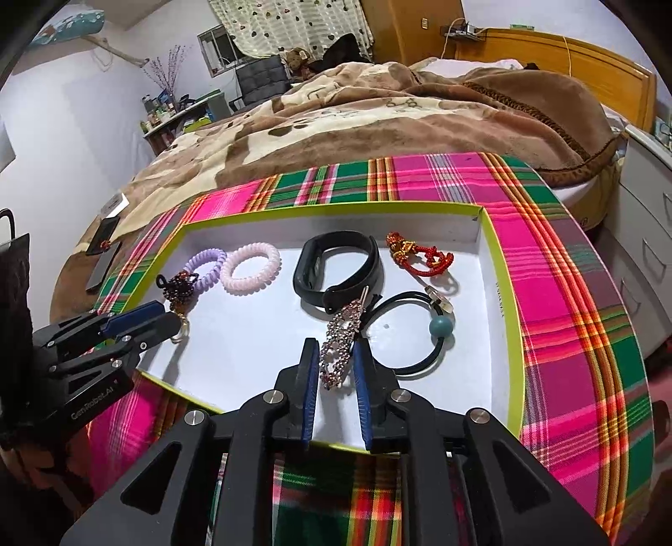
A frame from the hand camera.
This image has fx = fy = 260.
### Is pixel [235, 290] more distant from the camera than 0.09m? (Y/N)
Y

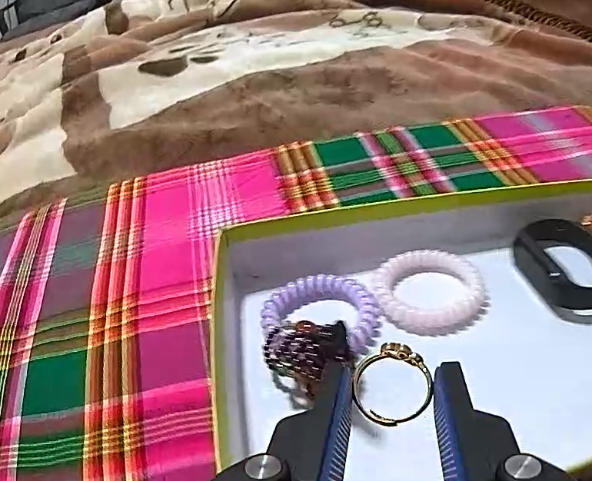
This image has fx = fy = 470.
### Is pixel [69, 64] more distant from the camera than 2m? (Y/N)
N

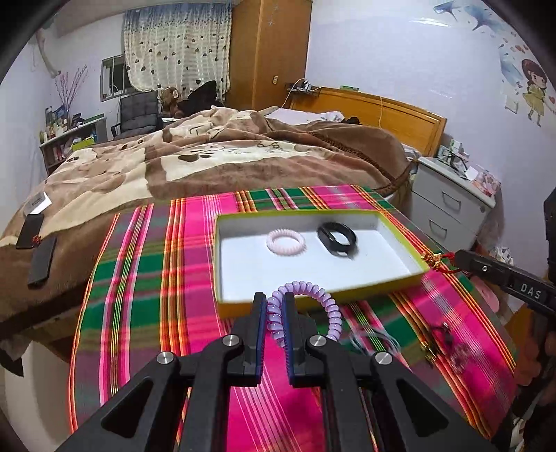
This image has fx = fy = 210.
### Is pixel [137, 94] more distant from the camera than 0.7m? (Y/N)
Y

